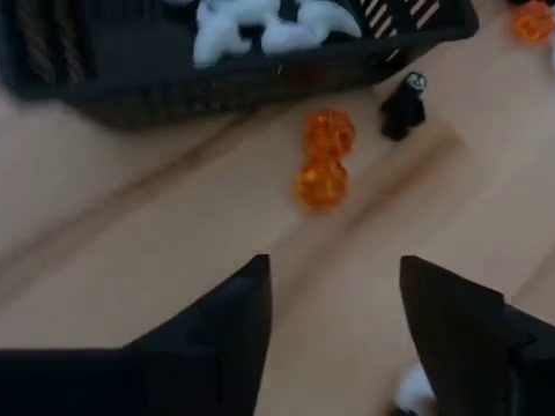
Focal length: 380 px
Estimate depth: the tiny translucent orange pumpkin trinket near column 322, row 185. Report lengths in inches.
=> about 6.2 in
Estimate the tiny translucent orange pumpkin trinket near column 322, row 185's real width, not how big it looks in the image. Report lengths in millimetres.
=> about 22 mm
